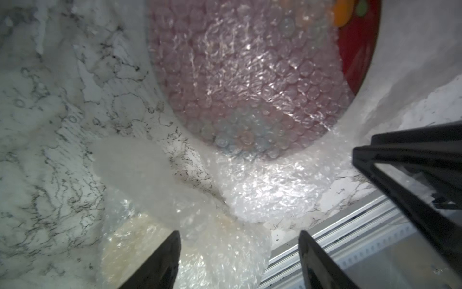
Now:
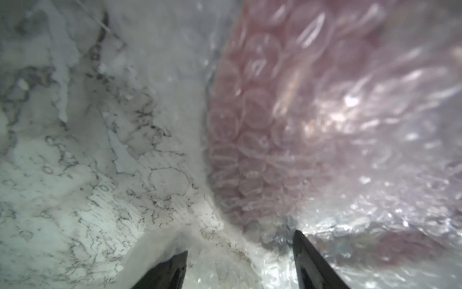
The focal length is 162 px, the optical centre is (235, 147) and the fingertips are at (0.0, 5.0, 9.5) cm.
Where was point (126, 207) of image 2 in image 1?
[93, 139]
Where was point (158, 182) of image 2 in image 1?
[120, 109]
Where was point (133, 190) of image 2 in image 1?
[98, 119]
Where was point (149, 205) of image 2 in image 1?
[113, 134]
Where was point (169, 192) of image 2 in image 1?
[129, 118]
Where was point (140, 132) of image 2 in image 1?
[103, 62]
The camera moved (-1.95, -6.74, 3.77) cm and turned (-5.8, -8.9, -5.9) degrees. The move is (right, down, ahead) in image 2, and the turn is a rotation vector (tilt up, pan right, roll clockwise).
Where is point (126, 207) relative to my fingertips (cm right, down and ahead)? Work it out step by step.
Match in image 1: (93, 139)
Lens distortion: small
Corrected for the turn = (93, 139) rotated by (5.8, 8.9, 5.9) degrees = (133, 112)
Parallax in y = 112 - 207 = -95 px
Pixels from centre = 112 - 147 = -35 px
Depth = (focal length · move down - pixels from centre · move ahead) / parallax = (162 · (-6.74) - (-35) · 3.77) / (-95) = (-1091.88 - (-131.95)) / (-95) = -959.93 / (-95) = 10.1 cm
Right of the camera ≈ -6.9 cm
Down from the camera ≈ 3.5 cm
Offset = (right, down, depth) - fingertips = (-6.9, 3.5, 10.1) - (0.0, 5.0, 9.5) = (-6.9, -1.5, 0.6) cm
Between the fingers? no
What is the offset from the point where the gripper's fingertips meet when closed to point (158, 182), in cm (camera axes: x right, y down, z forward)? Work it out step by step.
Match in image 1: (120, 109)
Lens distortion: small
Corrected for the turn = (120, 109) rotated by (5.8, 8.9, 5.9) degrees = (156, 86)
Parallax in y = 86 - 182 = -96 px
Pixels from centre = 86 - 147 = -61 px
Depth = (focal length · move down - pixels from centre · move ahead) / parallax = (162 · (-6.74) - (-61) · 3.77) / (-96) = (-1091.88 - (-229.97)) / (-96) = -861.91 / (-96) = 9.0 cm
Right of the camera = (x - centre x) · depth / focal length = (158 - 235) · 9.0 / 162 = -4.3 cm
Down from the camera = (y - centre y) · depth / focal length = (182 - 147) · 9.0 / 162 = 1.9 cm
Offset = (right, down, depth) - fingertips = (-4.3, 1.9, 9.0) - (0.0, 5.0, 9.5) = (-4.3, -3.1, -0.5) cm
Between the fingers? no
